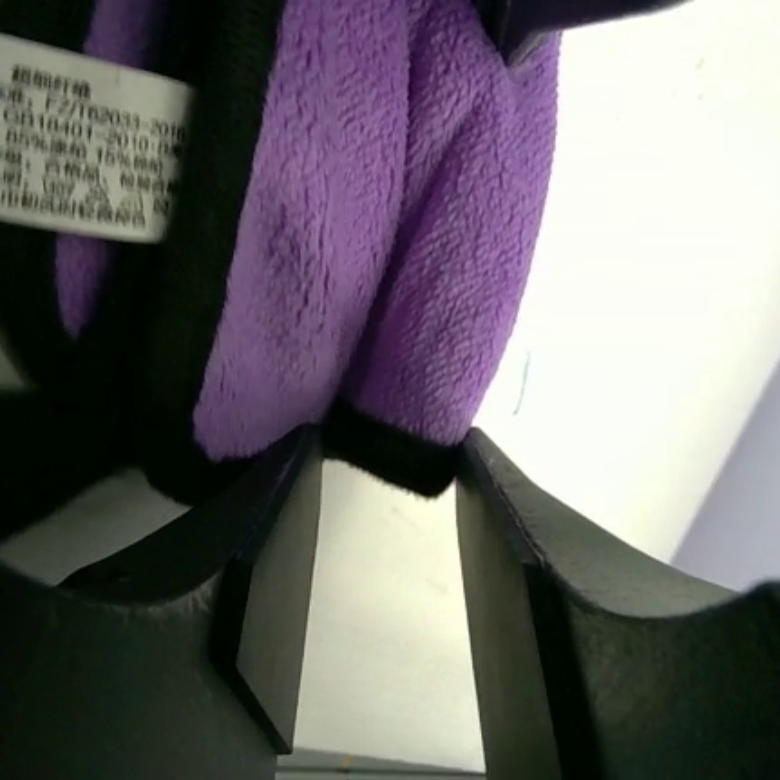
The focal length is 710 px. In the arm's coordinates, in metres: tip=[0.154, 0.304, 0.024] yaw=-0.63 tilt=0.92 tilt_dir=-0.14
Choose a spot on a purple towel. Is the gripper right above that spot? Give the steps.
Purple towel: pixel (390, 219)
Where the gripper would land: (384, 442)
Error right in the image ≈ 0.001 m
Error up in the image ≈ 0.048 m
Image right, in the arm's axes = (cos(yaw), sin(yaw)) = (cos(-0.63), sin(-0.63)) = (0.808, -0.589)
Image up, in the arm's axes = (-sin(yaw), cos(yaw)) = (0.589, 0.808)
Move = error right × image right + error up × image up = 0.001 × (0.808, -0.589) + 0.048 × (0.589, 0.808) = (0.029, 0.038) m
Target = tip + move = (0.154, 0.304) + (0.029, 0.038) = (0.183, 0.342) m
Distance to move = √(0.029² + 0.038²) = 0.048 m
Lined up (within 0.02 m)? 0.048 ≥ 0.02, so no
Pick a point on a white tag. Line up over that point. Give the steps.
White tag: pixel (24, 133)
Where the gripper would land: (384, 442)
Error right in the image ≈ -0.054 m
Error up in the image ≈ 0.069 m
Image right, in the arm's axes = (cos(yaw), sin(yaw)) = (cos(-0.63), sin(-0.63)) = (0.808, -0.589)
Image up, in the arm's axes = (-sin(yaw), cos(yaw)) = (0.589, 0.808)
Move = error right × image right + error up × image up = -0.054 × (0.808, -0.589) + 0.069 × (0.589, 0.808) = (-0.003, 0.088) m
Target = tip + move = (0.154, 0.304) + (-0.003, 0.088) = (0.151, 0.392) m
Distance to move = √((-0.003)² + 0.088²) = 0.088 m
Lined up before moving (within 0.02 m)? 0.088 ≥ 0.02, so no
